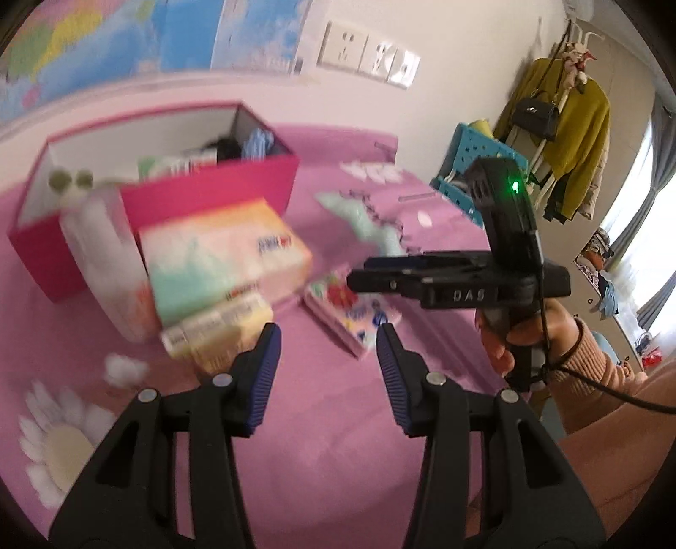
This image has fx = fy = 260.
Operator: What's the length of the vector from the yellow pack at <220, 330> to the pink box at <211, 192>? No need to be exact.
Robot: roughly 0.12 meters
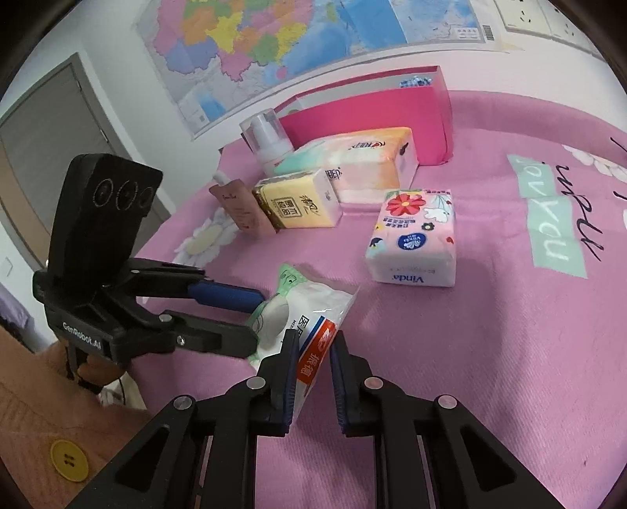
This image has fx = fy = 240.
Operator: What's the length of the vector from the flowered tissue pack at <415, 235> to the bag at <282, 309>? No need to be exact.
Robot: roughly 0.09 meters
